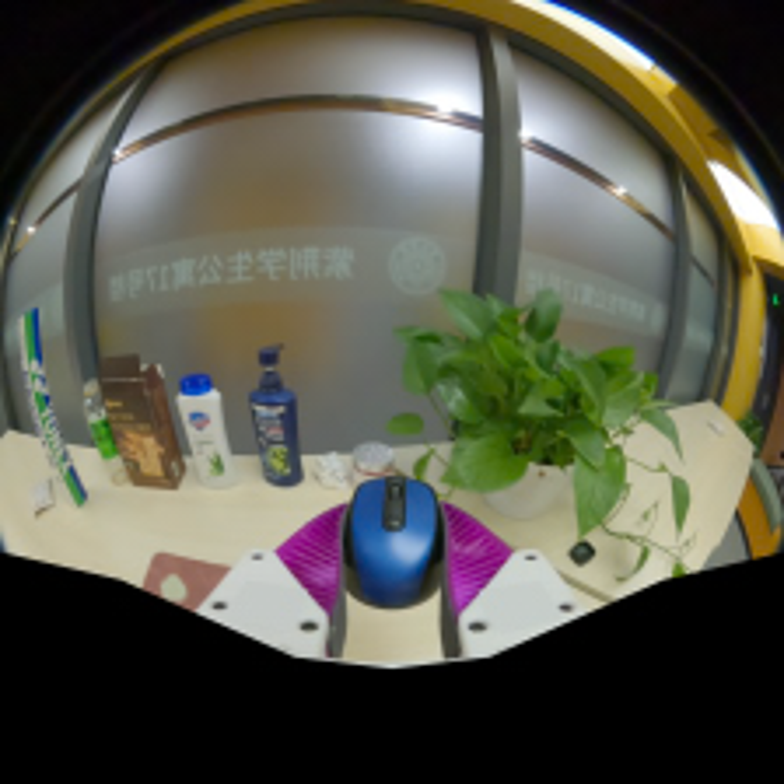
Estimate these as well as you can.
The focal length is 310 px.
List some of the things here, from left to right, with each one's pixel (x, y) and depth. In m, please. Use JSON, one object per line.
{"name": "reddish brown cloth", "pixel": [176, 579], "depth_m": 0.270}
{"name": "white bottle with blue cap", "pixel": [197, 400], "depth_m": 0.401}
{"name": "dark blue pump bottle", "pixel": [274, 407], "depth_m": 0.437}
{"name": "crumpled white tissue", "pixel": [330, 470], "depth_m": 0.517}
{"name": "round clear container", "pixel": [372, 460], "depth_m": 0.491}
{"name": "green potted plant", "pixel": [512, 400], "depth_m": 0.407}
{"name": "small black square object", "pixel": [582, 551], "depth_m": 0.354}

